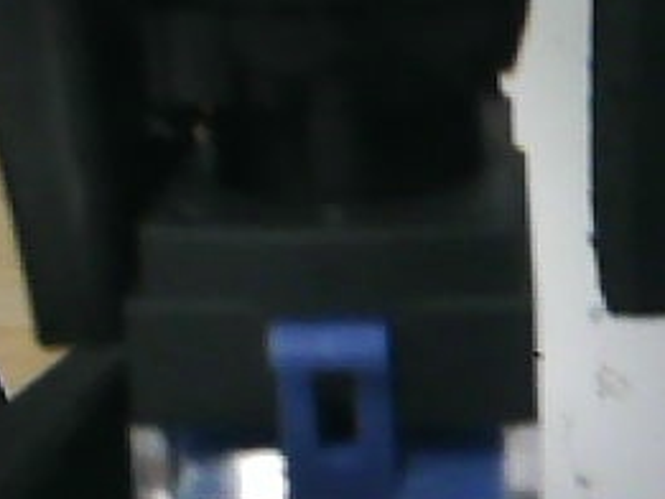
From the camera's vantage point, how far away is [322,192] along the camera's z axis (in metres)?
0.09

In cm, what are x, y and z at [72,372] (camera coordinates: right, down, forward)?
(-2.0, 1.0, 10.6)

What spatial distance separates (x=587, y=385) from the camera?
39.3 cm

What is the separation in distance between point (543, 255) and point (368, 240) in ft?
1.10

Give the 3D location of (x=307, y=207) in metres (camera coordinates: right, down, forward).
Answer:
(-0.002, -0.003, 0.085)

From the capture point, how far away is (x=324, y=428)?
0.09 meters

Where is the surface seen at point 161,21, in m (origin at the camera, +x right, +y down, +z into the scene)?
(-0.011, -0.015, 0.085)

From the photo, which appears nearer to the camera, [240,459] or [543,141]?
[240,459]

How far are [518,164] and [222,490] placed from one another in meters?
0.03

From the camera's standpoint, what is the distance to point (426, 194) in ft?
0.28

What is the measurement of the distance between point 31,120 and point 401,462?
35mm

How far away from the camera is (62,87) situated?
0.290 feet

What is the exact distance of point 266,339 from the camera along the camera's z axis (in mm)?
84

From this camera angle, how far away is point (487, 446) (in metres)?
0.09

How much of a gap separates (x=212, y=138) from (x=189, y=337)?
0.01 metres

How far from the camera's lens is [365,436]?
84mm

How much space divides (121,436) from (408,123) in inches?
1.42

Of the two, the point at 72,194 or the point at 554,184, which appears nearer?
the point at 72,194

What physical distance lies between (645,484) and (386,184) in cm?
31.7

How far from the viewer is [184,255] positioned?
0.277 feet

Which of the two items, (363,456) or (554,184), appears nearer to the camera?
(363,456)
